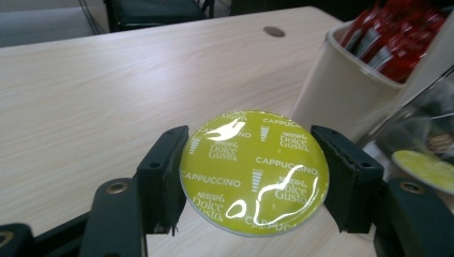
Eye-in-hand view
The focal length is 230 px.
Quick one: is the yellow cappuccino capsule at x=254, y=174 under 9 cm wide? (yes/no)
Yes

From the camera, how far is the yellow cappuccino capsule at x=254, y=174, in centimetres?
Approximately 8 cm.

